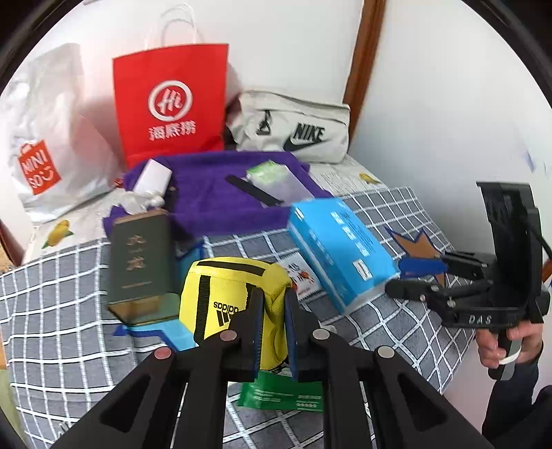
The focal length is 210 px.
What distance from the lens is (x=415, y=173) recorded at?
0.53 m

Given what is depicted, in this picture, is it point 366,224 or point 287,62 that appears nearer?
point 366,224

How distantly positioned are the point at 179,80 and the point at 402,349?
55.7 cm

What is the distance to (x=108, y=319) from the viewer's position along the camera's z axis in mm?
181

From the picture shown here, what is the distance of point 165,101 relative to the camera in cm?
30.3

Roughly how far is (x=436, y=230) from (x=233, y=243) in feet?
1.56

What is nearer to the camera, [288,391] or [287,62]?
[288,391]

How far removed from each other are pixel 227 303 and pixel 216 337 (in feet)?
0.16

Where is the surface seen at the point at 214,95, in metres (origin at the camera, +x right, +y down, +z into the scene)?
(-0.116, -0.287, 0.340)

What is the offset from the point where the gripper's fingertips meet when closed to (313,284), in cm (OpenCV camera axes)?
(5.3, 2.2, 13.4)

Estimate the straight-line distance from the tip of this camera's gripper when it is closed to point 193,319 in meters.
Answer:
0.06

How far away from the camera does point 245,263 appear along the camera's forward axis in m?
0.13

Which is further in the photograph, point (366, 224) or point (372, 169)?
point (372, 169)

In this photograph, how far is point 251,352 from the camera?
70mm

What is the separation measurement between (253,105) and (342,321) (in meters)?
0.46

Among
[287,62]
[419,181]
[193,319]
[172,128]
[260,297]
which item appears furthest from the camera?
[419,181]

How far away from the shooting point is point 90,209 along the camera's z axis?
0.980 ft

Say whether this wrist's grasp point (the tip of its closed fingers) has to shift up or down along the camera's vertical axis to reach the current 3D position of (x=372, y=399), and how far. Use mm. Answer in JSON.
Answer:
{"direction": "down", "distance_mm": 22}

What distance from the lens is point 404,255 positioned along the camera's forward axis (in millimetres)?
332

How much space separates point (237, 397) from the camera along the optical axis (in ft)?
0.54

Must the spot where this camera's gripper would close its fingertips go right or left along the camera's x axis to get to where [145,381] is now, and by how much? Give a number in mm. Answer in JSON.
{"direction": "left", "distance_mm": 42}

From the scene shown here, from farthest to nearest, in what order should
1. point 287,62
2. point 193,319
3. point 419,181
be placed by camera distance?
point 419,181 → point 287,62 → point 193,319

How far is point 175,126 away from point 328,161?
0.40 m

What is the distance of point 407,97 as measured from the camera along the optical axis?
1.459 ft

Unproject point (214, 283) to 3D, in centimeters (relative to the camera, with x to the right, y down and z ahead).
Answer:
(-3.6, 2.7, 12.8)

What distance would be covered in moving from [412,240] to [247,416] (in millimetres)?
421

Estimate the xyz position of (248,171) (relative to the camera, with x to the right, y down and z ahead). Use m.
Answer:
(-0.045, -0.132, 0.392)
